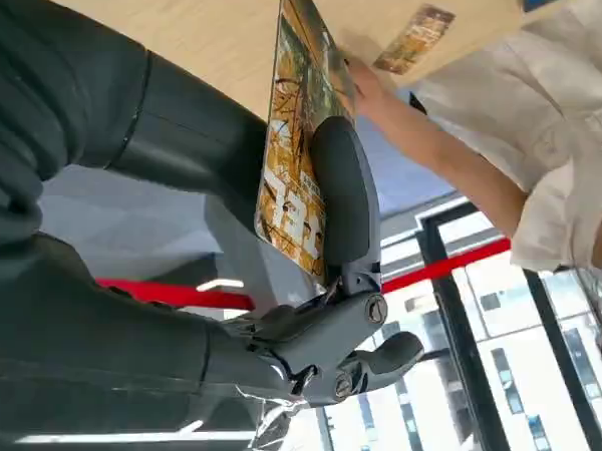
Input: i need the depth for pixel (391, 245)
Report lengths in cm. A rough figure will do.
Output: 364 cm
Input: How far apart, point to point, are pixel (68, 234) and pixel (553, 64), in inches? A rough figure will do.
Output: 99 in
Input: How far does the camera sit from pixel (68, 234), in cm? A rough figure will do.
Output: 252 cm
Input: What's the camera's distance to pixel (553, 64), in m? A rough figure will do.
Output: 0.67 m
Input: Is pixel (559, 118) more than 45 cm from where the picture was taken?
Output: yes
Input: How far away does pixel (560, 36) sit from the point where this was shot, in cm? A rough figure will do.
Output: 67 cm
